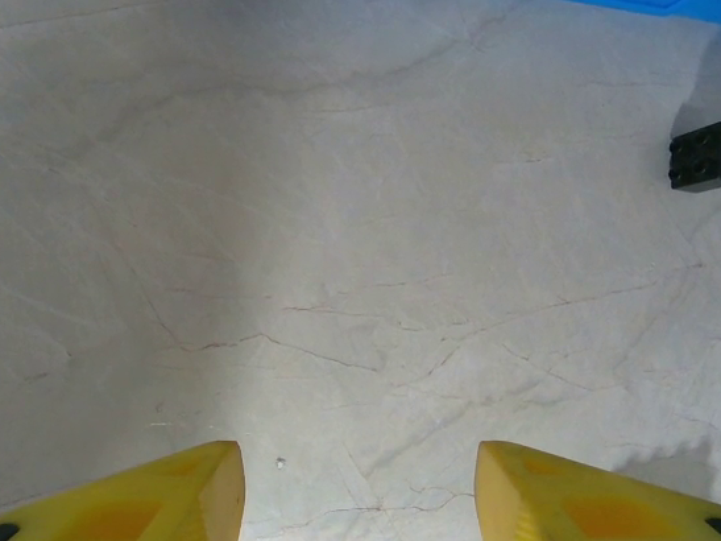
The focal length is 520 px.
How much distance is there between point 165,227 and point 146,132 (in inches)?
1.74

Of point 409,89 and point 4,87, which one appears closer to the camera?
point 4,87

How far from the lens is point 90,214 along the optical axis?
0.226m

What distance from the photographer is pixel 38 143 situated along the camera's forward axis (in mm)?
222

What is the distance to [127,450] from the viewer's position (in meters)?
0.224

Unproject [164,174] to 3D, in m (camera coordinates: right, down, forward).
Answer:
(-0.090, -0.044, 0.235)

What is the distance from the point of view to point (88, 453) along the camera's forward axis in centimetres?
22.0

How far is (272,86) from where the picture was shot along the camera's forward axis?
0.821 feet

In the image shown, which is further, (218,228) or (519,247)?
(519,247)

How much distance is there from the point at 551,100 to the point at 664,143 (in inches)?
3.14

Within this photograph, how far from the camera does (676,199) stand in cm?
31.0

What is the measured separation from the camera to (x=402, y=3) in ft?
0.889

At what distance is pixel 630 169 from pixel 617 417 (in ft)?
0.468

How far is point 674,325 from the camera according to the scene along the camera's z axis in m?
0.304

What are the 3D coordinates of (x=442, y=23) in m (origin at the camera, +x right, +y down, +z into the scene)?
(0.044, -0.132, 0.276)

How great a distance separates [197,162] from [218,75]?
0.043 meters

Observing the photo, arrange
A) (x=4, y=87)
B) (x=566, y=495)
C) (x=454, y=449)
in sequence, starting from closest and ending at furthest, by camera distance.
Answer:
(x=566, y=495), (x=4, y=87), (x=454, y=449)
